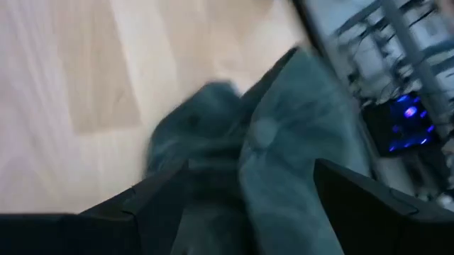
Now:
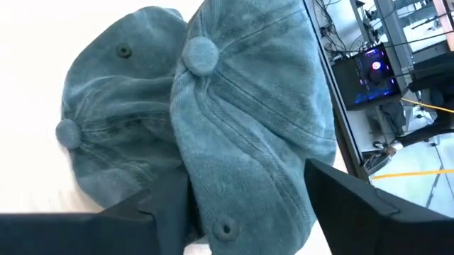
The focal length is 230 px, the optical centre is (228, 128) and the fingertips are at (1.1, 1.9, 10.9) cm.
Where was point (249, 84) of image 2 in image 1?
[297, 154]
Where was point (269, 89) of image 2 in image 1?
[314, 155]
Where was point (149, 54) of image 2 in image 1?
[211, 119]
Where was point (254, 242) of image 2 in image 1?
out of view
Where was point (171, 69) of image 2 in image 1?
[228, 131]
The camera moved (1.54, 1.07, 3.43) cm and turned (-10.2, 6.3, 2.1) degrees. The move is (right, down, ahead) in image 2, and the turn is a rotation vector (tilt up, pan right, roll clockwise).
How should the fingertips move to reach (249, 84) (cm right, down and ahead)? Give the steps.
In image 1: (297, 154)
Lens distortion: small
Without the rotation = (297, 154) rotated by (10.2, -6.3, -2.1) degrees = (270, 111)
Shift in y = 111 - 84 = 27 px
Pixels from centre = 111 - 128 = -17 px
Depth = (focal length · move down - pixels from centre · move ahead) / shift = (230 · 1.07 - (-17) · 3.43) / 27 = (246.1 - (-58.31)) / 27 = 304.41 / 27 = 11.3 cm
Right of the camera = (x - centre x) · depth / focal length = (249 - 228) · 11.3 / 230 = 1.0 cm
Down from the camera = (y - centre y) · depth / focal length = (84 - 128) · 11.3 / 230 = -2.2 cm
From the fingertips = (right, down, depth) - fingertips = (1.0, -2.2, 11.3) - (1.1, 1.9, 10.9) = (-0.1, -4.1, 0.4) cm
Would closing now pinch that exact spot? no
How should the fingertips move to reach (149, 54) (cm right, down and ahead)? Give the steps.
In image 1: (211, 119)
Lens distortion: small
Without the rotation = (211, 119) rotated by (10.2, -6.3, -2.1) degrees = (183, 78)
Shift in x = 183 - 149 = 34 px
Pixels from centre = 183 - 228 = -45 px
Depth = (focal length · move right - pixels from centre · move ahead) / shift = (230 · 1.54 - (-45) · 3.43) / 34 = (354.2 - (-154.35)) / 34 = 508.55 / 34 = 15.0 cm
Right of the camera = (x - centre x) · depth / focal length = (149 - 228) · 15.0 / 230 = -5.2 cm
Down from the camera = (y - centre y) · depth / focal length = (54 - 128) · 15.0 / 230 = -4.8 cm
From the fingertips = (right, down, depth) - fingertips = (-5.2, -4.8, 15.0) - (1.1, 1.9, 10.9) = (-6.3, -6.7, 4.1) cm
Would closing now pinch that exact spot? no
